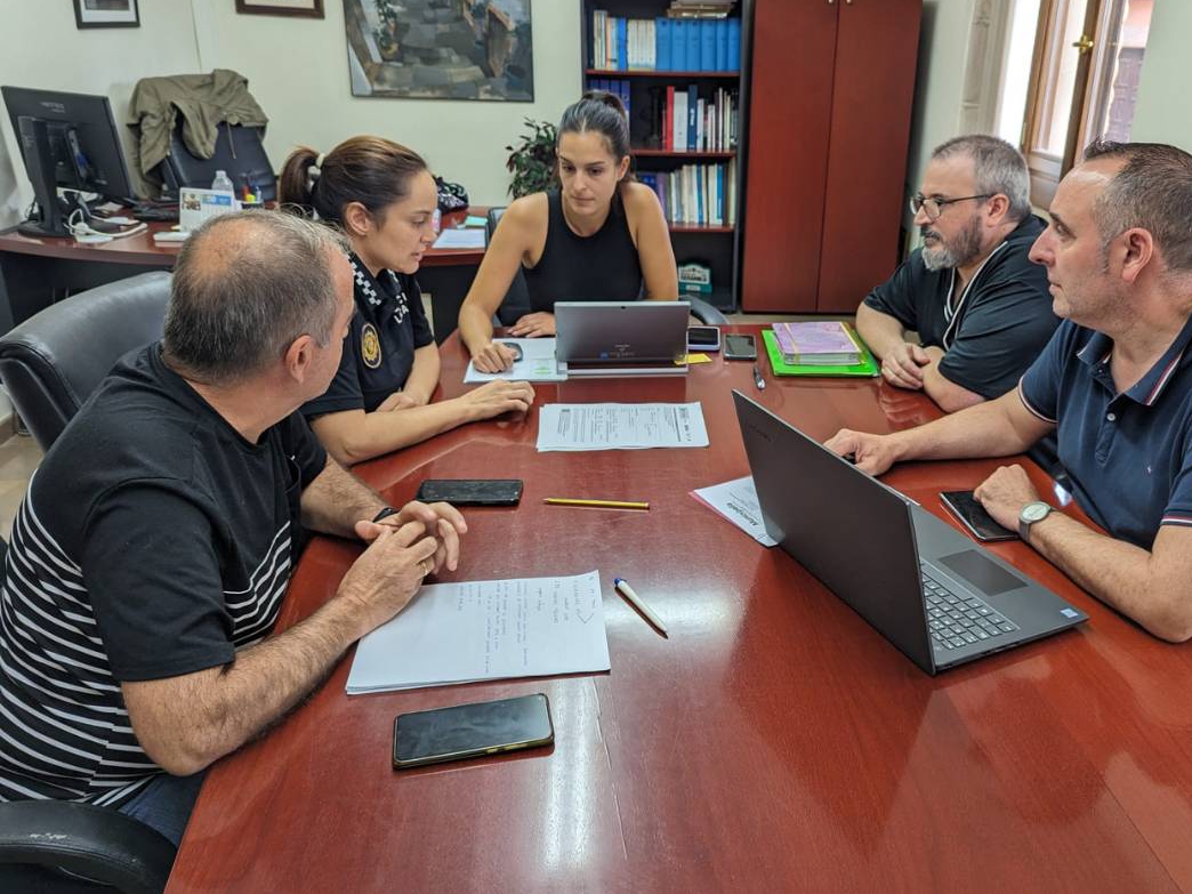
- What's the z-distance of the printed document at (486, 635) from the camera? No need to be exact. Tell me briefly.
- Looks like 1.21 metres.
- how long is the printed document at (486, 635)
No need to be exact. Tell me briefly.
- About 0.27 metres.
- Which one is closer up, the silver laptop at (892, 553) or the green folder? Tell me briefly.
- The silver laptop, it seems.
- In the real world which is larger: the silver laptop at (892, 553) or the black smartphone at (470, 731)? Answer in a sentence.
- bigger is the silver laptop
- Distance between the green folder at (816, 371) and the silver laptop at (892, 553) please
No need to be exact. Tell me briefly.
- Straight line: 0.87 metres.
